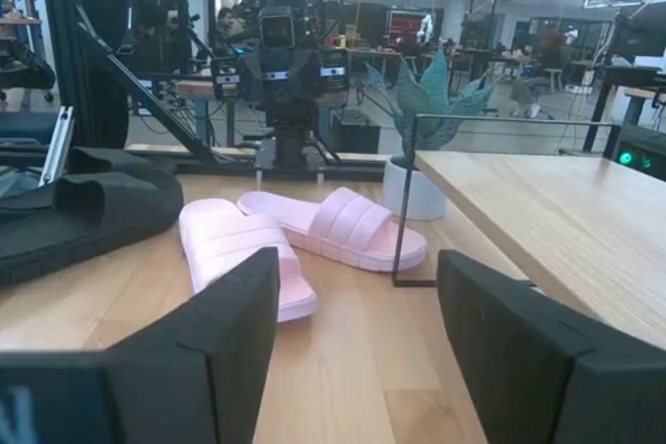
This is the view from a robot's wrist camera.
In 'from the camera, the black slide @ column 116, row 208 is on the ___ of the pink slide @ column 342, row 227', which option is correct, left or right?
Left
If the black slide @ column 116, row 208 is struck on the side facing away from the pink slide @ column 342, row 227, which way does it get knocked from the camera's view, left or right?
Right
